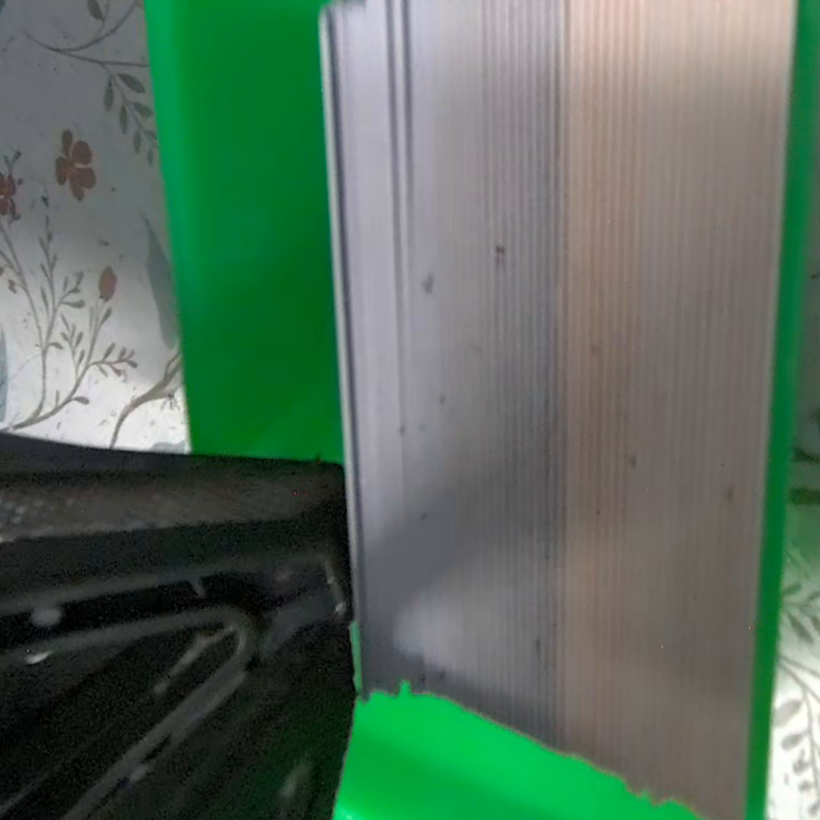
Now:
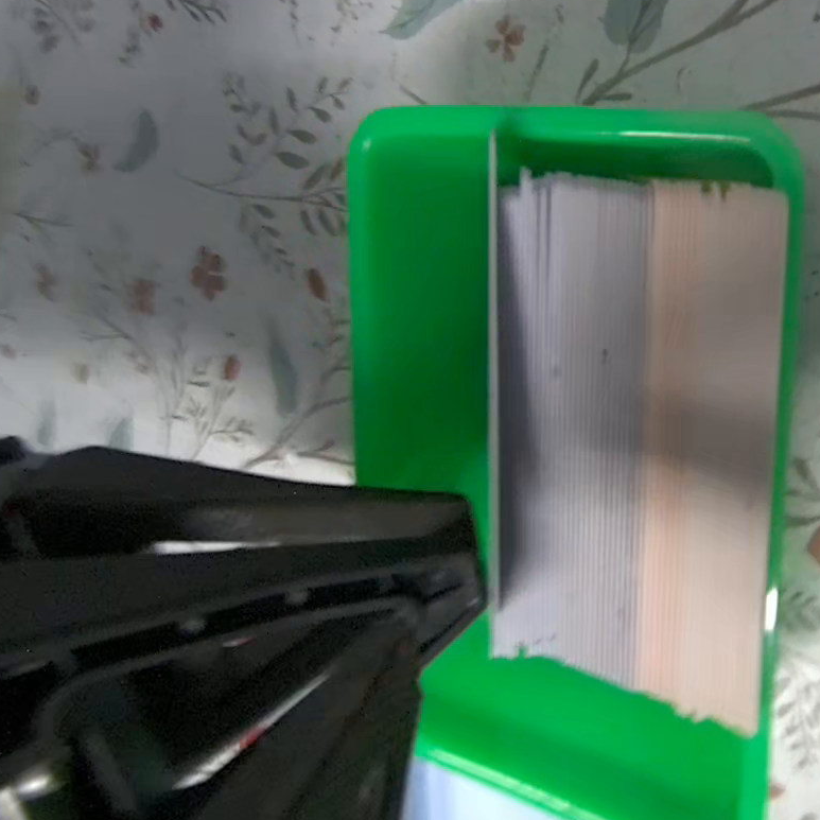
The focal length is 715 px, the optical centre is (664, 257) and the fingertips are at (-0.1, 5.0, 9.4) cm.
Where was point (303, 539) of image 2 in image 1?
[74, 530]
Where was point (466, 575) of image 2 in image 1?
[325, 573]
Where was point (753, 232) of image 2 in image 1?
[735, 35]
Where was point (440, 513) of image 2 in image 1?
[302, 490]
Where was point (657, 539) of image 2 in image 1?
[592, 536]
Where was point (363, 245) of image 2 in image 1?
[173, 104]
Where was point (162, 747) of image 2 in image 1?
out of view
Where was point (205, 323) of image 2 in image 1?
[74, 228]
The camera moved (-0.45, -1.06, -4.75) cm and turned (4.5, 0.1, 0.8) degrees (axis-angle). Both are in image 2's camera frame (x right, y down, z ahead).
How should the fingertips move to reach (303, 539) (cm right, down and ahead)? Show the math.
Match in image 1: (74, 530)
Lens distortion: small
With the camera's turn undone = (74, 530) rotated by (-4.5, -0.1, -0.8) degrees = (56, 606)
Shift in x = 56 - 303 = -247 px
Pixels from centre = 56 - 664 = -608 px
Depth = (focal length * move right - pixels from centre * move ahead) / shift = (715 * (-0.45) - (-608) * (-4.75)) / (-247) = (-321.75 - 2888) / (-247) = -3209.75 / (-247) = 13.0 cm
Right of the camera ≈ -6.6 cm
Down from the camera ≈ 4.8 cm
Offset = (right, down, depth) - fingertips = (-6.6, 4.8, 13.0) - (-0.1, 5.0, 9.4) = (-6.5, -0.2, 3.6) cm
Between the fingers? no
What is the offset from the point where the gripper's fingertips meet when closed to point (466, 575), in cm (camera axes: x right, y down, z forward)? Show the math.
Match in image 1: (325, 573)
Lens distortion: small
With the camera's turn undone = (325, 573) rotated by (-4.5, -0.1, -0.8) degrees = (315, 648)
Shift in x = 315 - 466 = -151 px
Pixels from centre = 315 - 664 = -349 px
Depth = (focal length * move right - pixels from centre * move ahead) / shift = (715 * (-0.45) - (-349) * (-4.75)) / (-151) = (-321.75 - 1657.75) / (-151) = -1979.5 / (-151) = 13.1 cm
Right of the camera ≈ -3.6 cm
Down from the camera ≈ 5.5 cm
Offset = (right, down, depth) - fingertips = (-3.6, 5.5, 13.1) - (-0.1, 5.0, 9.4) = (-3.5, 0.5, 3.7) cm
Between the fingers? no
